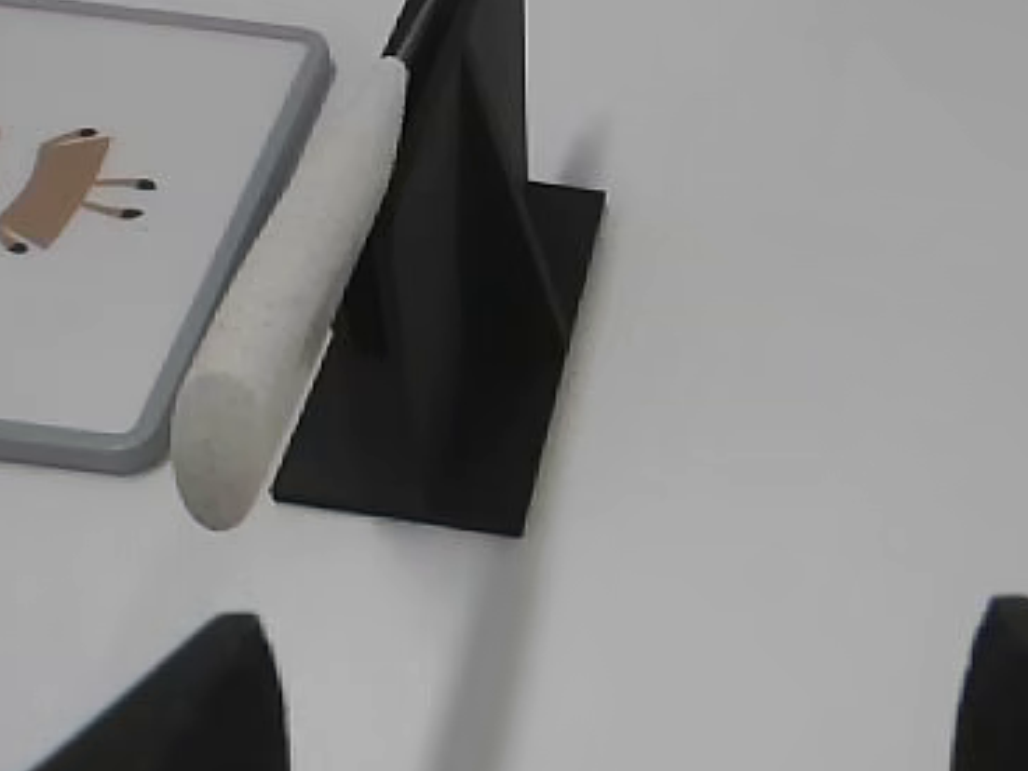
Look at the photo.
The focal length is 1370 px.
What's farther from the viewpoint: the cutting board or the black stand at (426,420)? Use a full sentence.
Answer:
Checking the cutting board against the black stand at (426,420), the farther from the camera turns out to be the cutting board.
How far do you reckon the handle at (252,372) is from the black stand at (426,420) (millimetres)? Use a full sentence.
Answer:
The handle at (252,372) and the black stand at (426,420) are 145 millimeters apart.
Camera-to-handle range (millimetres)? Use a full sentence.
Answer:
In camera coordinates, the handle has a depth of 258 millimeters.
